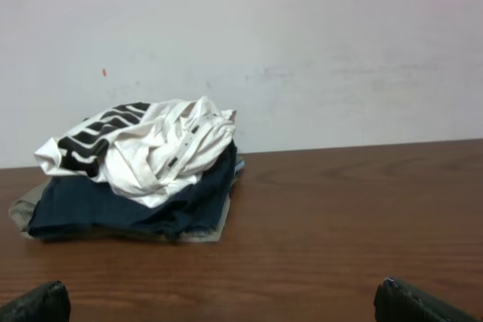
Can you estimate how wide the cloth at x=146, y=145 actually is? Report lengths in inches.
Best guess: 9.2 inches.
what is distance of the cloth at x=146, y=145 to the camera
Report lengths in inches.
The cloth at x=146, y=145 sits about 15.3 inches away.
